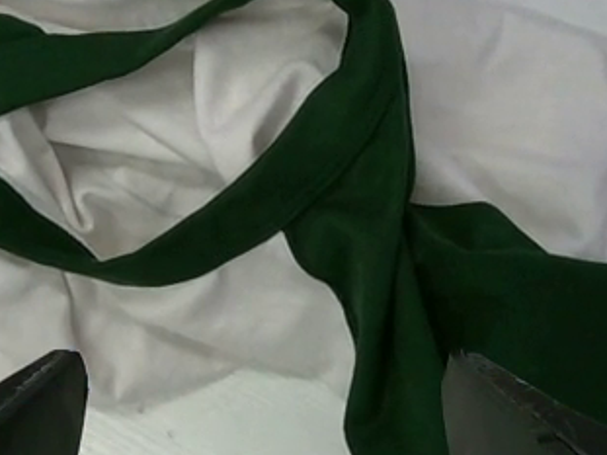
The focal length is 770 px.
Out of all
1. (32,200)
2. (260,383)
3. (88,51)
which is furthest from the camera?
(260,383)

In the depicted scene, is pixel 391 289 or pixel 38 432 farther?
pixel 391 289

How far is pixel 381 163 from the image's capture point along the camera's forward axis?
0.260 m

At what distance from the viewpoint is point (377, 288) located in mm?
255

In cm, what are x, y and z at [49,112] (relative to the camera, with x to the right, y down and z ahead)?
(-9.8, -4.4, 29.4)

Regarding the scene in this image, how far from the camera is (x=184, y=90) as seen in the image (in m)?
0.288

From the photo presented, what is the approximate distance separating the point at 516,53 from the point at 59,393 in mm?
243

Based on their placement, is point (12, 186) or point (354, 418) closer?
point (354, 418)

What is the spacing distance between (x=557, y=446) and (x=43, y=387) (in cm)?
7.8

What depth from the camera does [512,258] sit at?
9.85 inches

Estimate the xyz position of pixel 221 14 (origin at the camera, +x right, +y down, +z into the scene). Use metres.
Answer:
(-0.030, -0.077, 0.279)

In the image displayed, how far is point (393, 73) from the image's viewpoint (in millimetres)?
257

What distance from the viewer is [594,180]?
0.935ft

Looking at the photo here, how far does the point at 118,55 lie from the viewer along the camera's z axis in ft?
0.900

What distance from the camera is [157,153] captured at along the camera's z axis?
0.978 feet

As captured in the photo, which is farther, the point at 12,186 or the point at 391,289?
the point at 12,186

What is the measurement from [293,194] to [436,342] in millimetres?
69

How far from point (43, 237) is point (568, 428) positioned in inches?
9.36

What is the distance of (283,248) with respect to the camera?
290mm

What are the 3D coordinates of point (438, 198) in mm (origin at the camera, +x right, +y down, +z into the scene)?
(49, -10, 284)

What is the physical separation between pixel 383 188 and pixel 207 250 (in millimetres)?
69

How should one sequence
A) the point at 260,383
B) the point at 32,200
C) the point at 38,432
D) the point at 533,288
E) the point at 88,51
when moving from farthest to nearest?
the point at 260,383 > the point at 32,200 > the point at 88,51 > the point at 533,288 > the point at 38,432

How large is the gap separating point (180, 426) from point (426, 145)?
162mm
